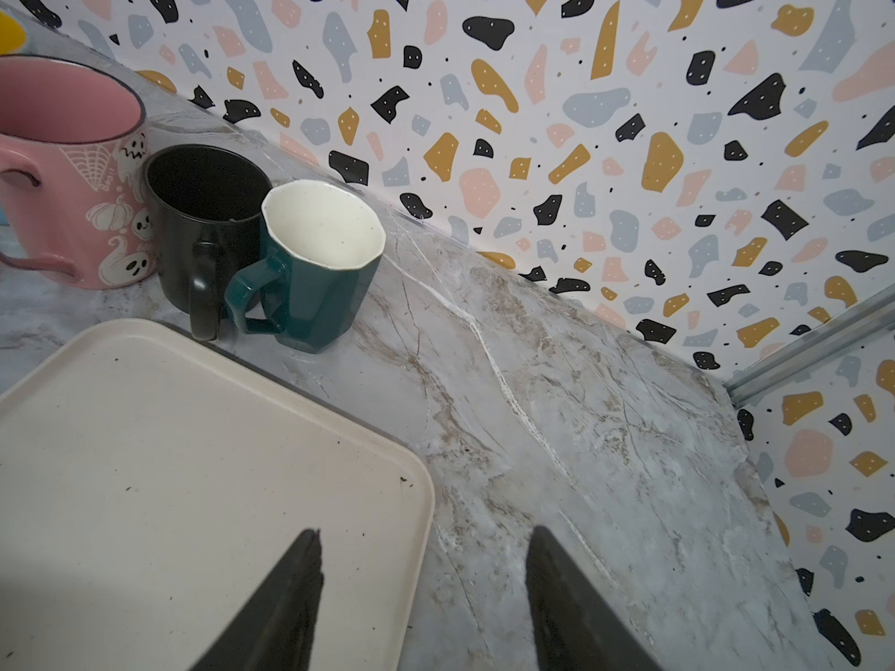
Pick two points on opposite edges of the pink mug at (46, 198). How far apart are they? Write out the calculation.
True size ≈ 12.9 cm
Edges: (46, 57), (46, 275)
Apparent size = 275 − 57 = 218 px
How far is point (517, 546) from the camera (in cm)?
29.9
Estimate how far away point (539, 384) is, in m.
0.414
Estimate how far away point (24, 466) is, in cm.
21.2
